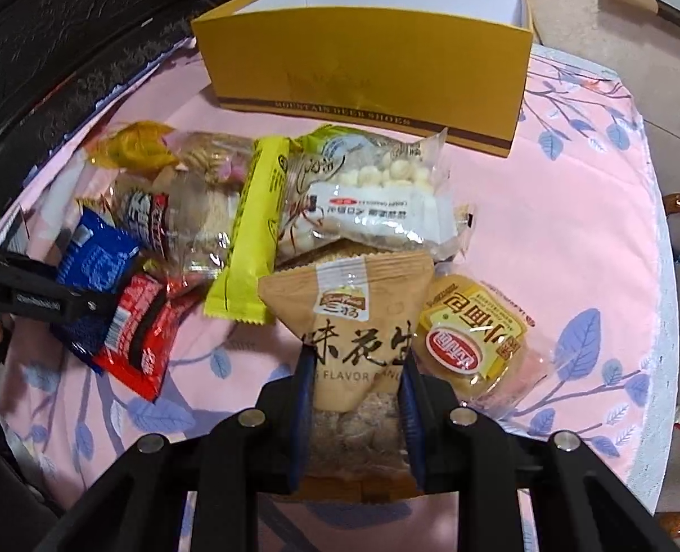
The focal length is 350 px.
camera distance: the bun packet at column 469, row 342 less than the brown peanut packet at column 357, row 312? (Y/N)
N
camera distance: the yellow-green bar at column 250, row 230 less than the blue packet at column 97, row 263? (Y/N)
Y
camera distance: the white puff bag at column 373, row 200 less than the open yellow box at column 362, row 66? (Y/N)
Y
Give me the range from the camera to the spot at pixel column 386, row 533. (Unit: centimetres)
14.2 centimetres
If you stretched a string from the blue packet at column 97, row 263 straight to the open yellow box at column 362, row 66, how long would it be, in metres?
0.260 metres
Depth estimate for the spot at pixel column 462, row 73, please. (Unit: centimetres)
21.5 centimetres
